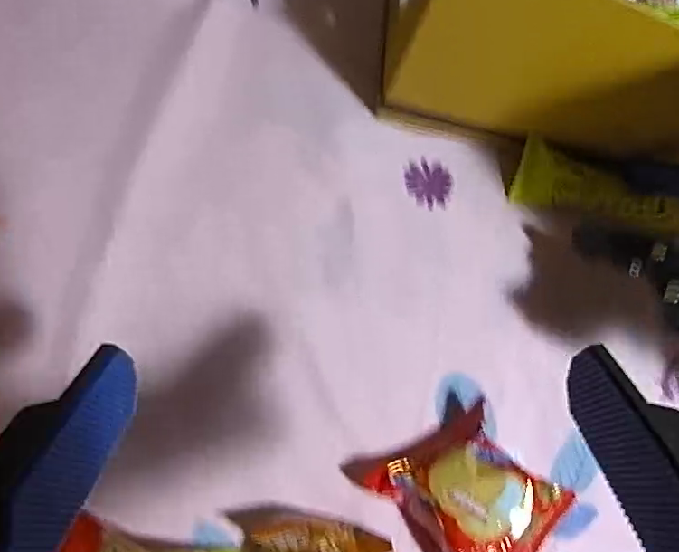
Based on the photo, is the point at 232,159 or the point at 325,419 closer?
the point at 325,419

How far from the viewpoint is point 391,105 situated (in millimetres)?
260

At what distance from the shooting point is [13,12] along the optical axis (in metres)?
0.249

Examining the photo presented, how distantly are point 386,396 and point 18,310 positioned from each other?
0.533 feet

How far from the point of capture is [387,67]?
259 mm

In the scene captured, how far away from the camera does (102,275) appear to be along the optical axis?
22.4cm

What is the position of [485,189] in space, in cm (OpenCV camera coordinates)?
(7.5, -4.3, 27.6)

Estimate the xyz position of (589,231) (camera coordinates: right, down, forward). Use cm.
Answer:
(11.9, -1.9, 24.6)

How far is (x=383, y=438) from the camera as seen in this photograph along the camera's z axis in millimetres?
229

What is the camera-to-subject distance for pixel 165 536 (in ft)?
0.651

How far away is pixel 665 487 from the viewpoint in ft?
0.248

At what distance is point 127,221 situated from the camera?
233 millimetres

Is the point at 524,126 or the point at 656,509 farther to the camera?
the point at 524,126

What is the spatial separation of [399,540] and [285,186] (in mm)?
166

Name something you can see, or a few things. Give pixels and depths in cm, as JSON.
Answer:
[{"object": "pink cloth", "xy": [188, 125], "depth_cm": 25.2}, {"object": "yellow box", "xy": [532, 52], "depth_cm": 20.8}, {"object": "red biscuit packet", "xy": [473, 500], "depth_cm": 20.1}]

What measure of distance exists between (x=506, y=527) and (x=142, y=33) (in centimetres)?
29.3

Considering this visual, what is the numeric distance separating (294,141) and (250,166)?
0.082ft

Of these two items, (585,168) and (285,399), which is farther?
(585,168)
